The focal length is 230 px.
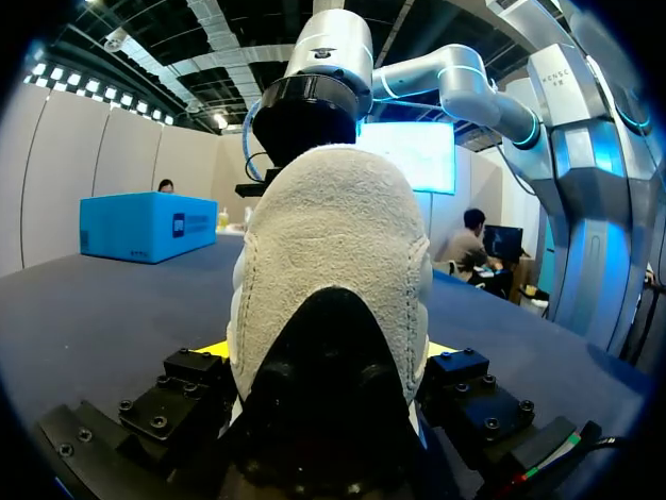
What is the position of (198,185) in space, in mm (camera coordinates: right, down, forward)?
(-1634, -792, 2313)

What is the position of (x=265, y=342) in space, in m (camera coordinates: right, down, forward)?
(-0.020, 0.028, 0.061)

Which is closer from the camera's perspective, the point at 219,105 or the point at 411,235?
the point at 411,235

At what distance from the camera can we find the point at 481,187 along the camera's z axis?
2.24 meters

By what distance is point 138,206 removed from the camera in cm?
30.9

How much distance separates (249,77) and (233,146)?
2148mm

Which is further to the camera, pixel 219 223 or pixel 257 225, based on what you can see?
pixel 219 223

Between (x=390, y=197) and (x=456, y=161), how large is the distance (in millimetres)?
2607

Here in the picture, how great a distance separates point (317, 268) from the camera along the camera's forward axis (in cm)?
6.4

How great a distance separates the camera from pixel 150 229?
1.059 ft

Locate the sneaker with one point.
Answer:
(331,259)

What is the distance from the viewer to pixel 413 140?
1.69 m

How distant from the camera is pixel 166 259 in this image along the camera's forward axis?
38.1cm

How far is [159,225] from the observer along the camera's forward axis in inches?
13.51

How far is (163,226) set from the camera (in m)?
0.36

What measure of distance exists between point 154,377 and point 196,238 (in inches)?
20.67

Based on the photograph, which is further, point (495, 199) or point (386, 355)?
point (495, 199)

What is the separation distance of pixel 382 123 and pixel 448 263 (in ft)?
4.49
